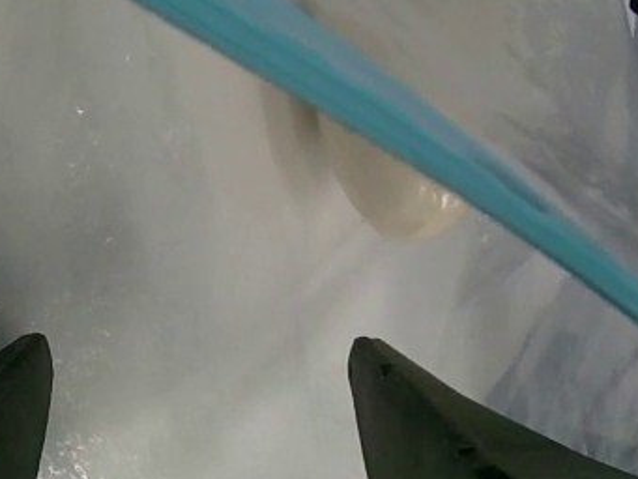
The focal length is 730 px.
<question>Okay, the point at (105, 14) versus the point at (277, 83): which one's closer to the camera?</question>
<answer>The point at (105, 14)</answer>
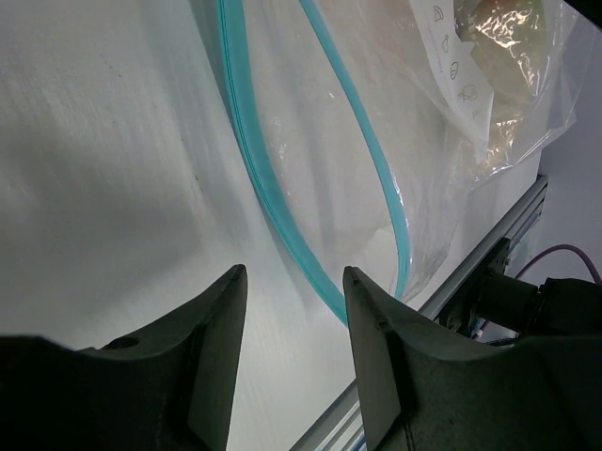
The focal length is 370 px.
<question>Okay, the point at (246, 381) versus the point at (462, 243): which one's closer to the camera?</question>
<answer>The point at (246, 381)</answer>
